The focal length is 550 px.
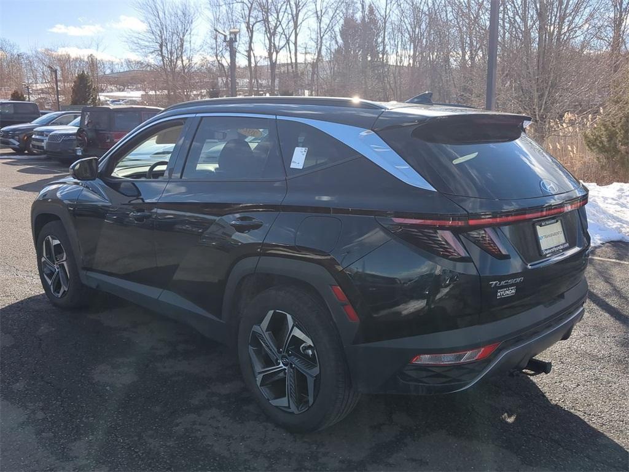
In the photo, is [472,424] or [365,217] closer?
[365,217]

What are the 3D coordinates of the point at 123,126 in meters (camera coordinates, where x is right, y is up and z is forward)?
(-4.89, 2.79, 14.02)

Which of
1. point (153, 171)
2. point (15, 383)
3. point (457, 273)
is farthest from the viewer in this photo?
point (153, 171)

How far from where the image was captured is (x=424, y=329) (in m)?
2.50

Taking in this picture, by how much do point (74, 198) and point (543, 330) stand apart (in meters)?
3.64

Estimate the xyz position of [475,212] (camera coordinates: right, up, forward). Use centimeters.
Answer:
(72, 10, 246)

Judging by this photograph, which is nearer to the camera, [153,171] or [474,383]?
[474,383]

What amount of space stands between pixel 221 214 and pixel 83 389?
4.79 ft

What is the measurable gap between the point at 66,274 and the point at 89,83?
37704 millimetres

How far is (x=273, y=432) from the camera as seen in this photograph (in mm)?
3031

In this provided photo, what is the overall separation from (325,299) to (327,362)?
314 millimetres

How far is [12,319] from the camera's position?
461 centimetres

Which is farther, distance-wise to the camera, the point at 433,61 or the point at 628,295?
the point at 433,61

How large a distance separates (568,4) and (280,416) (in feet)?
44.0

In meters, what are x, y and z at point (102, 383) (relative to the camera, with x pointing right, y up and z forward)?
(-1.38, -0.96, 3.55)

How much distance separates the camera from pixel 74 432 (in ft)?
9.84

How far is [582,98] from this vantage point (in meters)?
13.2

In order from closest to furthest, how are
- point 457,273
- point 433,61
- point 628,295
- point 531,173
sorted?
1. point 457,273
2. point 531,173
3. point 628,295
4. point 433,61

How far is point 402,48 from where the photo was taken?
1273 inches

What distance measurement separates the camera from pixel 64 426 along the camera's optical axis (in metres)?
3.07

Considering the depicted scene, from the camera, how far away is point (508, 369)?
8.79ft

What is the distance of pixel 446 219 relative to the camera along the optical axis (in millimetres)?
2422

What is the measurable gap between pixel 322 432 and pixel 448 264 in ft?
4.13
